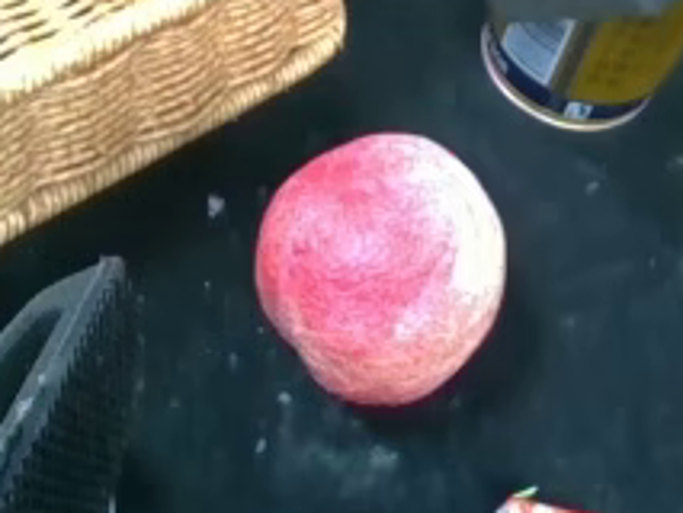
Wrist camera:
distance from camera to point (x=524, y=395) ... 30.8 centimeters.
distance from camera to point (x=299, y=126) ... 34.5 centimeters.
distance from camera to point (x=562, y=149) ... 35.3 centimeters.
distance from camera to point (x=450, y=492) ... 29.2 centimeters.
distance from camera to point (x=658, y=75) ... 33.7 centimeters.
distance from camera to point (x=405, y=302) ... 25.3 centimeters.
